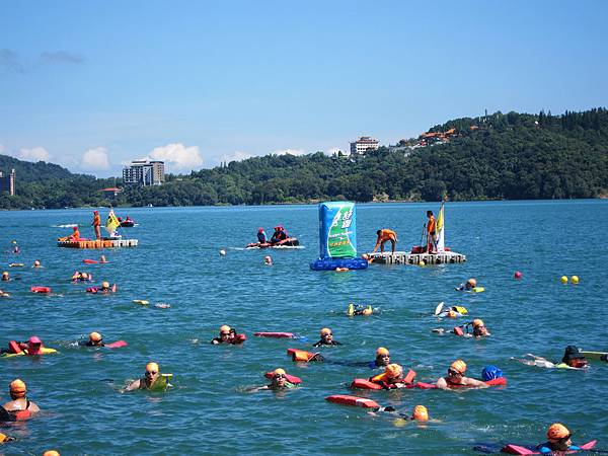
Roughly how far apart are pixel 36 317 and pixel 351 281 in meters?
19.1

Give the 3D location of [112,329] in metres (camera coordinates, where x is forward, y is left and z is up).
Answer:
(33.38, 7.88, -4.20)

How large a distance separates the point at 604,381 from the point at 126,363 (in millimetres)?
15200

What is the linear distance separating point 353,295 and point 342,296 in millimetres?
635

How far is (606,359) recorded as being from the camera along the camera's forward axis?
2591 centimetres

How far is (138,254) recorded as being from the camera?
73.5 metres

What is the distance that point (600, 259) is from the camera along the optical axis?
60.8 meters

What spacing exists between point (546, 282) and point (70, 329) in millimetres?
27883

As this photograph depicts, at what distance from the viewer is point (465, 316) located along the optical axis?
35.5 metres

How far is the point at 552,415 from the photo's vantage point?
68.0 feet

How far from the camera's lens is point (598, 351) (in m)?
27.6

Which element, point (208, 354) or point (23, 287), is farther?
point (23, 287)

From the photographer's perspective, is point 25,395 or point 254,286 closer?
point 25,395

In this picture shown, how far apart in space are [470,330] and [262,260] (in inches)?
1317

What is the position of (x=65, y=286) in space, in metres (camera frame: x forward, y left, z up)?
(48.16, 14.20, -3.47)

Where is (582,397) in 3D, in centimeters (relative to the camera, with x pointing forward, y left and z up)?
(2225, -765, -467)

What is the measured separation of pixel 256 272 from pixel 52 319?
2110cm

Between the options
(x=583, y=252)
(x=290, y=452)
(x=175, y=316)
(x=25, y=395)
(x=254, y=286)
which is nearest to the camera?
(x=290, y=452)

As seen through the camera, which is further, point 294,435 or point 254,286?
point 254,286

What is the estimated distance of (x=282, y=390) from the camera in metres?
23.5

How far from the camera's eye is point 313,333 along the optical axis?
31.9 metres

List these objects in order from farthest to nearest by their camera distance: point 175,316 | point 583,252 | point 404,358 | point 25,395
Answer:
point 583,252 → point 175,316 → point 404,358 → point 25,395

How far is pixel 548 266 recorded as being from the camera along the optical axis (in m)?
57.4
